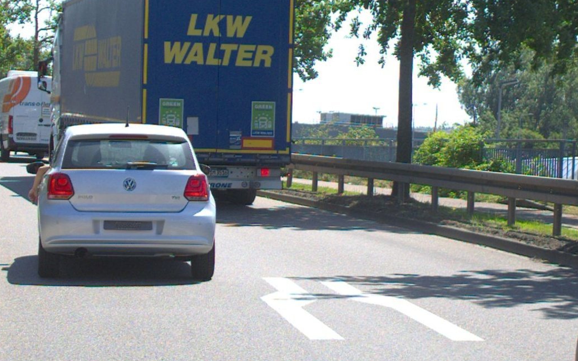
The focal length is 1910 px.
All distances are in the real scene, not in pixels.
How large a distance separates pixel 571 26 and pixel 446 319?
17.0 m

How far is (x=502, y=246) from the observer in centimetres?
2370

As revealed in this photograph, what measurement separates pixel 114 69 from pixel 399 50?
7987mm

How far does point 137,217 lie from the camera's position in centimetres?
1702

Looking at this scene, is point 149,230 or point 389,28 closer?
point 149,230

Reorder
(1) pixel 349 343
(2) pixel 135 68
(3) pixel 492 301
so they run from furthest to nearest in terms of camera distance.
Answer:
1. (2) pixel 135 68
2. (3) pixel 492 301
3. (1) pixel 349 343

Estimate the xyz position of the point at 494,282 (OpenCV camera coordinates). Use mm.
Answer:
(1996, 985, 18603)

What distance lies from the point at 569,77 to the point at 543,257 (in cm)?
1121

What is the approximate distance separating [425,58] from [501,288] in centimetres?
1538

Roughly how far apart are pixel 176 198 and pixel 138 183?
0.36 m

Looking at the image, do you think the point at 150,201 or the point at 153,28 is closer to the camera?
the point at 150,201

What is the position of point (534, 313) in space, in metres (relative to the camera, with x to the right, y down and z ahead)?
(1.99, 1.07, 15.57)

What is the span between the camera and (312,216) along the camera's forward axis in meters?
30.2

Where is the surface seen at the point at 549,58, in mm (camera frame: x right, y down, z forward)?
(4604, -2141, 33790)

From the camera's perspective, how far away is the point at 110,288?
16.9m

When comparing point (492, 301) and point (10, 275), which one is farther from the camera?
point (10, 275)

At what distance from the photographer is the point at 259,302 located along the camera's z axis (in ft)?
52.4

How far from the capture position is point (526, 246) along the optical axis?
2292cm

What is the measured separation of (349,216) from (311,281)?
1263 centimetres

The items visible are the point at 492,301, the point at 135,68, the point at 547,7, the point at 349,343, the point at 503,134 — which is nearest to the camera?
the point at 349,343

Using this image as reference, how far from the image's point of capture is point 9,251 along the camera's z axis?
2089 cm

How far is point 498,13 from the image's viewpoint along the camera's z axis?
2969cm

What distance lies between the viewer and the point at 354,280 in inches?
722
